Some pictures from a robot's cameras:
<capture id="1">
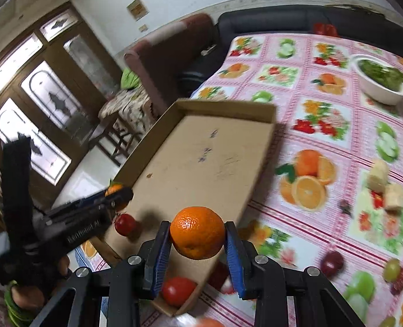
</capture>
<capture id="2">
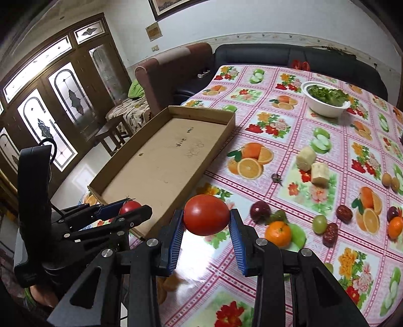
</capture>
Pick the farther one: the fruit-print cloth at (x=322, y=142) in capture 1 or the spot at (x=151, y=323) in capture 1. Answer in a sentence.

The fruit-print cloth at (x=322, y=142) in capture 1 is the farther one.

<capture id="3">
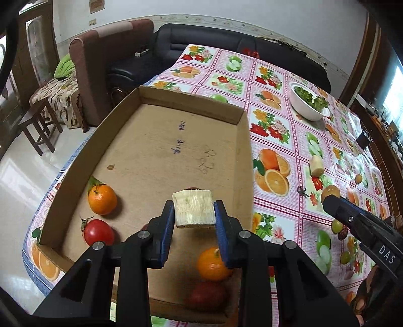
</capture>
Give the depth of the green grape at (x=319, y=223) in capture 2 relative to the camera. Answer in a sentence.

I'd say 0.152 metres.

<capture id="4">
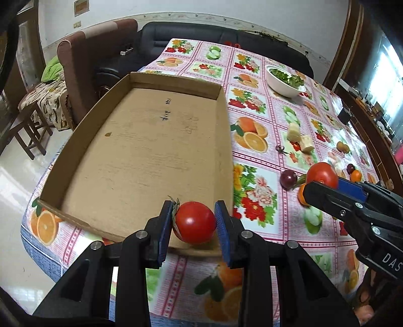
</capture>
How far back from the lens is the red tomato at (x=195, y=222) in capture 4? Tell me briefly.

Looks like 0.100 metres.

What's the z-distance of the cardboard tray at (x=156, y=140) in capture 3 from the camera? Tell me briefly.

Roughly 0.226 metres from the viewpoint.

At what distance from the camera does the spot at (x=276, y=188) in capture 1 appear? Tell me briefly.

Estimated at 0.205 metres.

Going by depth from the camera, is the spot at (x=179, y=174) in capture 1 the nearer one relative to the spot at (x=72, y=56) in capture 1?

Yes.

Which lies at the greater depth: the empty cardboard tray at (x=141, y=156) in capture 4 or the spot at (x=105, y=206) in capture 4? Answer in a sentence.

The empty cardboard tray at (x=141, y=156) in capture 4 is further.

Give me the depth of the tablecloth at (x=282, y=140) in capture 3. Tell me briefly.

Close to 0.272 metres.

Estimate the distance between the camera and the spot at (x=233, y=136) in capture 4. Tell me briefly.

Estimated at 0.254 metres.

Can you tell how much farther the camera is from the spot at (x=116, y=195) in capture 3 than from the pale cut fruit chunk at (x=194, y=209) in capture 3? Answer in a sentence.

The spot at (x=116, y=195) in capture 3 is farther by 0.064 metres.

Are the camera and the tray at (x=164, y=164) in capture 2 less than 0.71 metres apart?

Yes.

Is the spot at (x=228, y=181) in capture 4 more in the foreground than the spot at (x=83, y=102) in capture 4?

Yes.

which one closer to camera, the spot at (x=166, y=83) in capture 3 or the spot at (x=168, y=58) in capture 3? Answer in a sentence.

The spot at (x=166, y=83) in capture 3 is the nearer one.

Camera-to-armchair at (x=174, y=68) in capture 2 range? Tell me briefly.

1.211 metres, roughly.

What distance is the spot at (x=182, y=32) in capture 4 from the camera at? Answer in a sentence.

I'd estimate 1.062 metres.

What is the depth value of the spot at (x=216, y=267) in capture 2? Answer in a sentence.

It's about 0.167 metres away.

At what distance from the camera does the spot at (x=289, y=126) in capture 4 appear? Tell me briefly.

Close to 0.265 metres.

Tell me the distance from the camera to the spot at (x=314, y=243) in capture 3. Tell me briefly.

Close to 0.158 metres.

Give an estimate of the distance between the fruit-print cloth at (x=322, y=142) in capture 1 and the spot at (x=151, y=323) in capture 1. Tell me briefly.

Close to 0.327 metres.

